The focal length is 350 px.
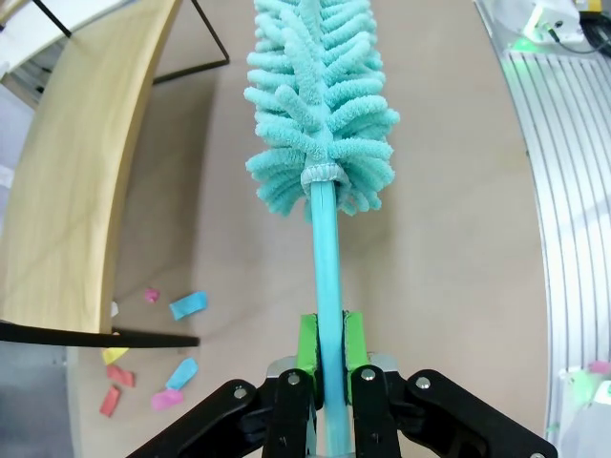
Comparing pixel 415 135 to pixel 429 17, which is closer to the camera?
pixel 415 135

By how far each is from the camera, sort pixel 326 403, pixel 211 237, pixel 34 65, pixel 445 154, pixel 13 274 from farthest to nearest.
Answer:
pixel 34 65 > pixel 211 237 > pixel 445 154 > pixel 13 274 > pixel 326 403

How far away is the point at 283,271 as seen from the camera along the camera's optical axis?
37.1 centimetres

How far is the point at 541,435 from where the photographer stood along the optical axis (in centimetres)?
26.5

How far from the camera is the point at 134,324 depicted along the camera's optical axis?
1.292 feet

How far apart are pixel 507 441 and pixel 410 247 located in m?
0.293

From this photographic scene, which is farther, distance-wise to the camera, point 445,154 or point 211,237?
point 211,237

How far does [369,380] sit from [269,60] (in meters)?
0.138

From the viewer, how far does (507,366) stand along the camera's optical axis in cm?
29.5

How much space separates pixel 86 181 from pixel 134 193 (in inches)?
7.67

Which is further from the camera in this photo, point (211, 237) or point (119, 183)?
point (211, 237)

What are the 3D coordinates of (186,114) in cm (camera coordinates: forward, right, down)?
(46.4, -18.0, -17.7)

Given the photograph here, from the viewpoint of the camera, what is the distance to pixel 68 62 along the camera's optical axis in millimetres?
336

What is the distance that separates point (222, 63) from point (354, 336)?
0.484 m

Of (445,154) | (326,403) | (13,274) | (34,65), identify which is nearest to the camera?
(326,403)

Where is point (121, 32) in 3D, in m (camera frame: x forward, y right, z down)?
(0.318, -0.223, -0.240)

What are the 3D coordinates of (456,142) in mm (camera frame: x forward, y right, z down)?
(368, 171, -108)

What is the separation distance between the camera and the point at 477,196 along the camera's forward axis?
1.141 feet

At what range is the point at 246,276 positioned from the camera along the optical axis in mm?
379

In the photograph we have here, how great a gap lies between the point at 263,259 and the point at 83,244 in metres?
0.192

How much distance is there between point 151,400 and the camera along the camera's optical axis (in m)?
0.362

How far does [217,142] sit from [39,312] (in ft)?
0.986

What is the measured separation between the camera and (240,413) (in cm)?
9.2
